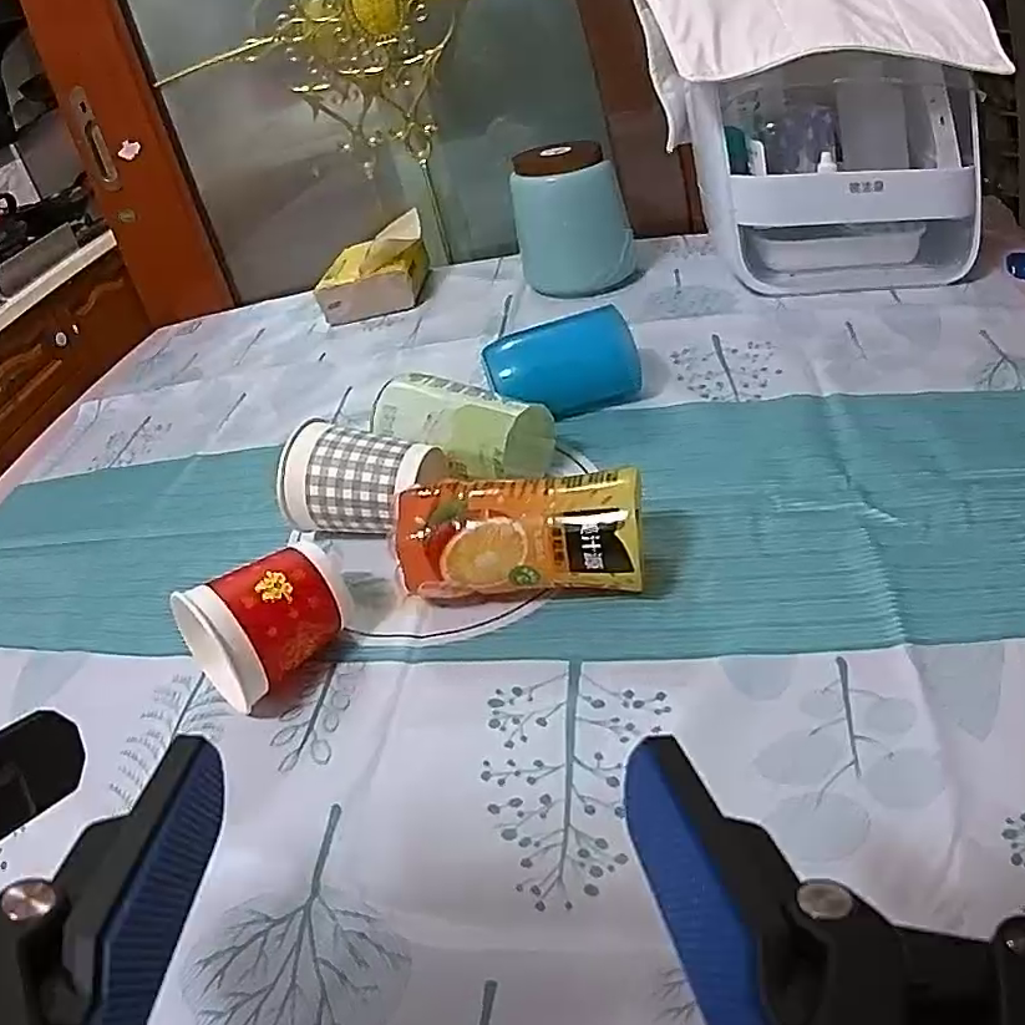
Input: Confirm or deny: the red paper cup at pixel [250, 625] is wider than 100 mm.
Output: nope
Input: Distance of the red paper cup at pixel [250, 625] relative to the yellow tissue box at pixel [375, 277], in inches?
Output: 19.6 in
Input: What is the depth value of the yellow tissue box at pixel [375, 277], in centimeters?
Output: 75.3 cm
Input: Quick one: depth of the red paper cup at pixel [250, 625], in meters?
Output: 0.373 m
